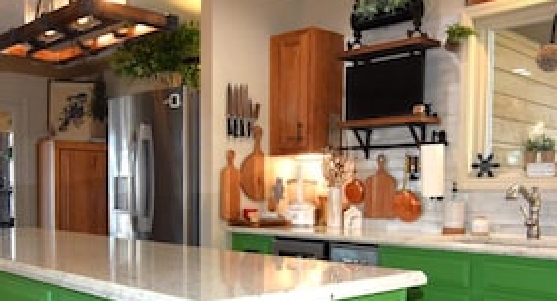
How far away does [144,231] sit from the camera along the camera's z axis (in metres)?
3.92

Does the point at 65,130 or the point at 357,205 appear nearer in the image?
the point at 357,205

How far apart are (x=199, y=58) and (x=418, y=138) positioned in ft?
5.22

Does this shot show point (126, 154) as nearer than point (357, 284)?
No

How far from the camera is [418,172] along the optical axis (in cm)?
341

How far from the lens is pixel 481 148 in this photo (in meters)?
3.22

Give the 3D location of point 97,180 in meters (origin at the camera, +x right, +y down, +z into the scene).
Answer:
(-1.83, 0.30, 5.77)

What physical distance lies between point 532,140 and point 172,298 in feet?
8.13

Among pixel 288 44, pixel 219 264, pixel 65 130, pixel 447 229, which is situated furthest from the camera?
pixel 65 130

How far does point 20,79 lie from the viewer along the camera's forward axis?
593cm

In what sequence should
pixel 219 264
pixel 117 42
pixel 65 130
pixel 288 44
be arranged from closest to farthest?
1. pixel 219 264
2. pixel 117 42
3. pixel 288 44
4. pixel 65 130

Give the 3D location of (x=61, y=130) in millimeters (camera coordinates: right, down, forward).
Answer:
(-2268, -206, 6004)

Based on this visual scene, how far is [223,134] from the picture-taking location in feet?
12.0

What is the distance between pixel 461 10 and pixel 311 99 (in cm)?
104

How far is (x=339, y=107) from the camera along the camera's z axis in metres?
3.75

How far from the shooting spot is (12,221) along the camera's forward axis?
19.3ft

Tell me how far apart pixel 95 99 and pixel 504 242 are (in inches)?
182

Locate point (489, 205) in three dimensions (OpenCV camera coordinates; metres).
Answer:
(1.18, 0.31, 3.13)

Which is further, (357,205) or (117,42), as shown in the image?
(357,205)

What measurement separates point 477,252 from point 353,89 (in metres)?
1.52

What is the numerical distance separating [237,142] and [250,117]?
203 mm

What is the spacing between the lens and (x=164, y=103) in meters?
3.89

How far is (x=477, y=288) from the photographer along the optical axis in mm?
2474
